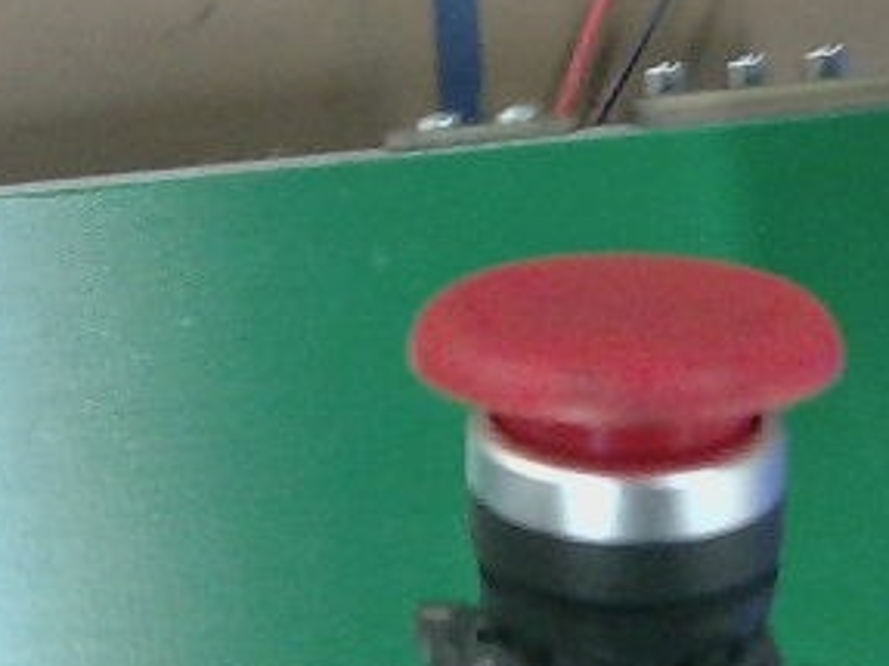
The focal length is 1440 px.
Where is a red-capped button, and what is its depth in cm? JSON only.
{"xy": [608, 357], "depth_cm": 13.6}
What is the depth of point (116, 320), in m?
0.254
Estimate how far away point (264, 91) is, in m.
0.320
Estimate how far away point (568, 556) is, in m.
0.133
